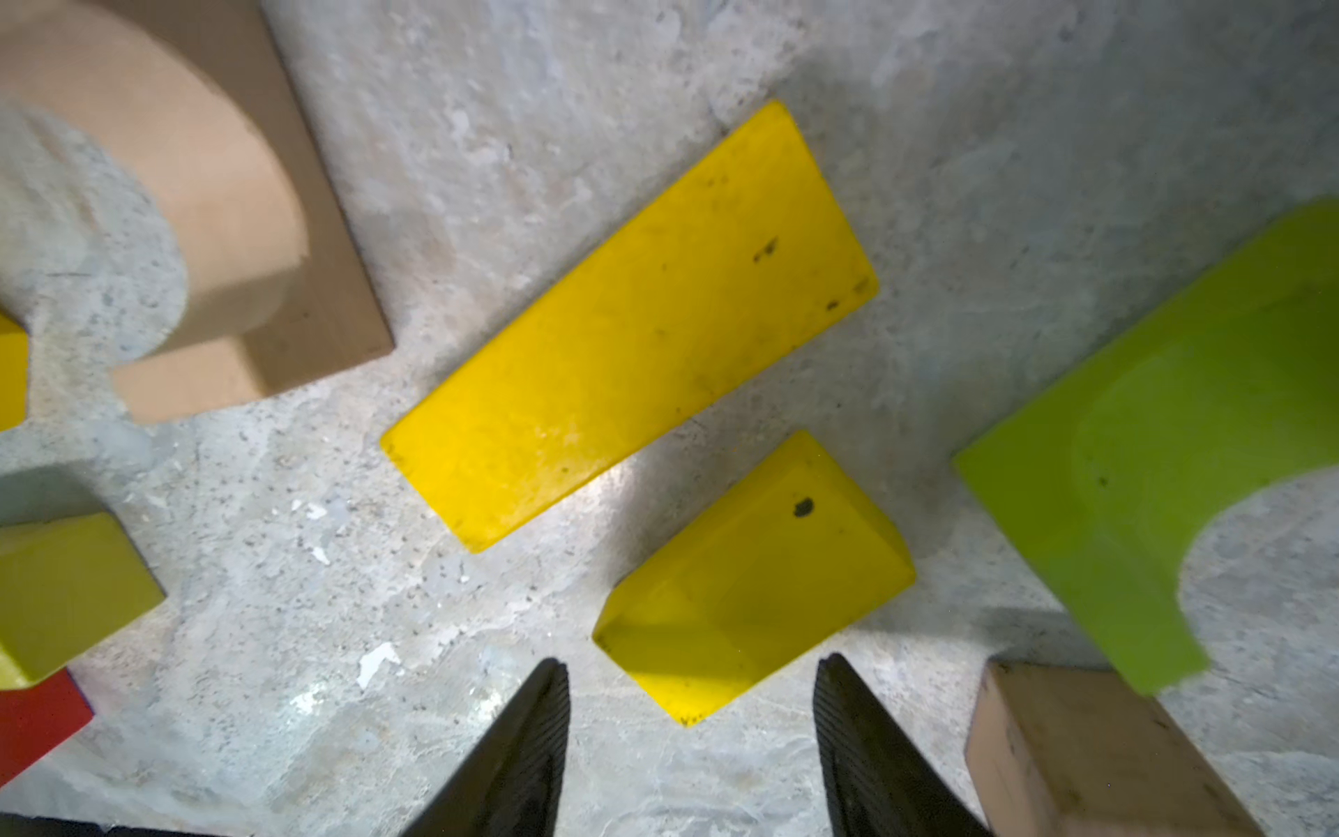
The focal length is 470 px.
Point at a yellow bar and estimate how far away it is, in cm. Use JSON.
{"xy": [736, 266], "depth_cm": 7.2}
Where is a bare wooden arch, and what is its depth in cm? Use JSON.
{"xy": [164, 77], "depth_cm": 7.1}
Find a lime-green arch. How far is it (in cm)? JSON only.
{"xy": [1197, 413], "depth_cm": 7.4}
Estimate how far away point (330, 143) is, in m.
0.086
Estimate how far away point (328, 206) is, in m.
0.086
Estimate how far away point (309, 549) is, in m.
0.123
